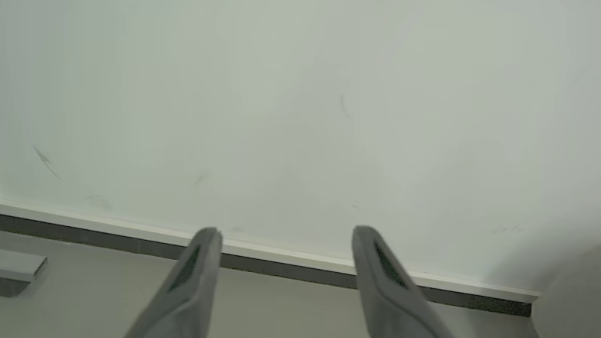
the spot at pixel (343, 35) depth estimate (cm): 54.0
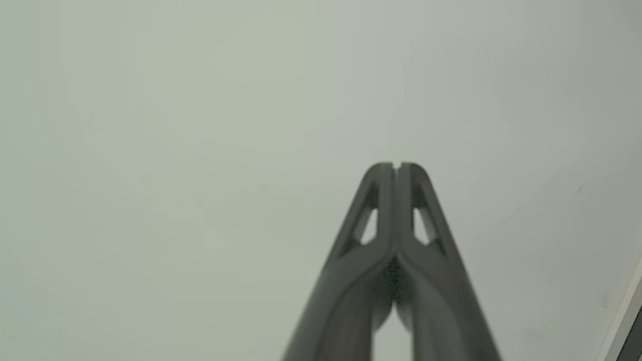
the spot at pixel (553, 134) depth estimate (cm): 58.4
